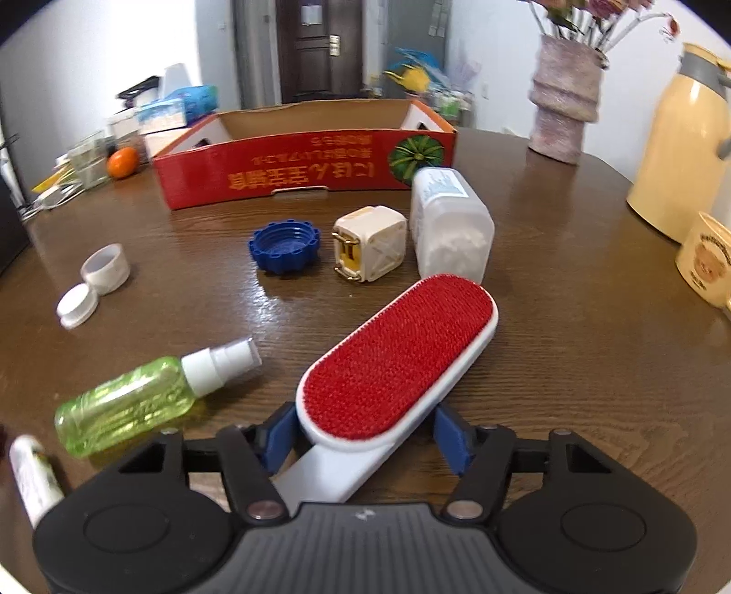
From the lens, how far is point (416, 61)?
6.283ft

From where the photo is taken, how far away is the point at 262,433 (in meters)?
0.10

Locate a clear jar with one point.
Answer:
[450,224]

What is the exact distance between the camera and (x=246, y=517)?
0.174 feet

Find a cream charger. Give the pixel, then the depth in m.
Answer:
[370, 246], 0.218 m

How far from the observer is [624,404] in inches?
6.59

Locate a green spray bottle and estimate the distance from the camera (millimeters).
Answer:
[133, 402], 145 millimeters

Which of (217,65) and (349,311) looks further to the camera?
(217,65)

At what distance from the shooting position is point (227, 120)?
44.6 cm

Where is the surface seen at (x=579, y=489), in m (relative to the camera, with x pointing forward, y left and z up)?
(0.055, -0.045, -0.033)

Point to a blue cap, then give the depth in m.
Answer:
[283,246], 0.254 m

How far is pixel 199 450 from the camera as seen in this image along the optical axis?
0.08 m

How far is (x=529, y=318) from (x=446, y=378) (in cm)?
11.9

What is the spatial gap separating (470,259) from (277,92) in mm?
4945

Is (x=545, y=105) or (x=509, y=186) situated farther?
(x=545, y=105)

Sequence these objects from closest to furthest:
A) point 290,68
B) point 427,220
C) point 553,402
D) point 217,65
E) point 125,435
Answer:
point 125,435
point 553,402
point 427,220
point 217,65
point 290,68

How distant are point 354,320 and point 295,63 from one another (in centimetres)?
494.6

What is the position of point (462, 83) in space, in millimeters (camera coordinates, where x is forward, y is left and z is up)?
(1822, -653, 1700)

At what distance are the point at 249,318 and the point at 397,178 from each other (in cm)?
22.3

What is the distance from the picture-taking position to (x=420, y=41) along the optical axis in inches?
82.19

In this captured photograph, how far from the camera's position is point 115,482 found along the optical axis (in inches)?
2.09
